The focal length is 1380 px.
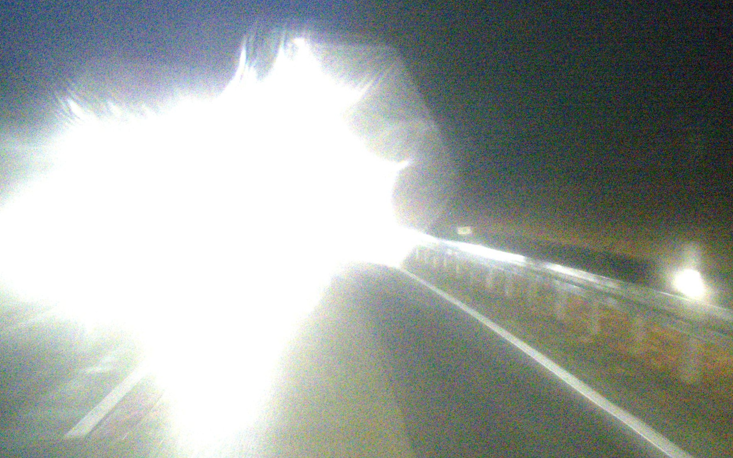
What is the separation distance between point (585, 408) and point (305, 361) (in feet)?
11.3

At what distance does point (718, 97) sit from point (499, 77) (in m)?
22.4

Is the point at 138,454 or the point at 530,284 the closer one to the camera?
the point at 138,454

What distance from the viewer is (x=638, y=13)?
92.2ft

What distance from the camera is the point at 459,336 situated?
1518cm

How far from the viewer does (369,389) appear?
35.9ft

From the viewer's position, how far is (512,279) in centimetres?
2387

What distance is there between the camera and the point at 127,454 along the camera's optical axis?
8.13 meters

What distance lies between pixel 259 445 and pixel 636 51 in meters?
21.8

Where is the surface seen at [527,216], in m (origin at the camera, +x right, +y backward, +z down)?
(3.59, -30.69, -0.27)

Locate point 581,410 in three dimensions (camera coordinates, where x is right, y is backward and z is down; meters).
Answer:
(1.53, -9.77, 1.28)

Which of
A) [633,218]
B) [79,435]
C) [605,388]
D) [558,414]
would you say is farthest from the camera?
[633,218]

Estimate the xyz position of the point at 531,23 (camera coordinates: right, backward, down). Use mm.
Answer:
(4125, -34409, -5102)

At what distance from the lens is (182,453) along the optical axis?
810 centimetres

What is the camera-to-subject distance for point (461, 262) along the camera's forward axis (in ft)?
99.2

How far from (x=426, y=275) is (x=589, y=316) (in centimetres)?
1047

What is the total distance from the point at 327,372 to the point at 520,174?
3248 centimetres

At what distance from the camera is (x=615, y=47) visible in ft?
99.9

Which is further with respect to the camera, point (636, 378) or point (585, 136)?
point (585, 136)

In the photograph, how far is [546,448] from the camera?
27.4 ft

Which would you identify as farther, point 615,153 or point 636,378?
point 615,153

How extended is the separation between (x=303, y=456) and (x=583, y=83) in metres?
31.3

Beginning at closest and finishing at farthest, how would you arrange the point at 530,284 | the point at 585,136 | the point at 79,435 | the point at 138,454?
1. the point at 138,454
2. the point at 79,435
3. the point at 530,284
4. the point at 585,136
